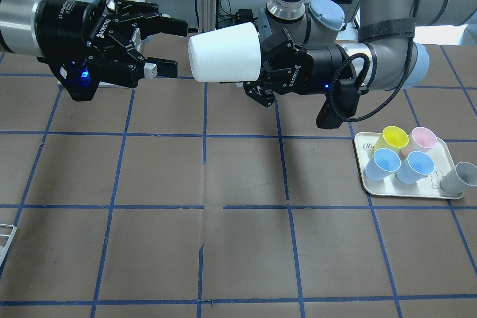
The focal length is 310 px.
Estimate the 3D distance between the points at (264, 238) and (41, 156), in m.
0.69
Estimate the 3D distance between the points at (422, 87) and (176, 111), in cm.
88.1
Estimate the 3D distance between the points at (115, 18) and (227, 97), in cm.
66.2
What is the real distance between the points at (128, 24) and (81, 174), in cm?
59.4
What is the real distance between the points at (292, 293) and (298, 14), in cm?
76.3
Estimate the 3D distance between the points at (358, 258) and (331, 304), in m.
0.14
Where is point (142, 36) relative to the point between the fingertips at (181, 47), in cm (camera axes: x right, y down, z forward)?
-5.8, -2.4, 2.2
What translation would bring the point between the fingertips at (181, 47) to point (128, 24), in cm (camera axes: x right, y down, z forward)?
-6.9, -2.8, -0.6
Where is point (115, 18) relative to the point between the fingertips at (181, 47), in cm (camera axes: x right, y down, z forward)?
-8.3, -3.4, -1.3
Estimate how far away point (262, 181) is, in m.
0.90
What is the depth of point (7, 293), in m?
0.72
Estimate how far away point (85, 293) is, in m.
0.73
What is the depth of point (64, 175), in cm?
87.8
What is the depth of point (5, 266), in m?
0.75
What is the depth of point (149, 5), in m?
0.44
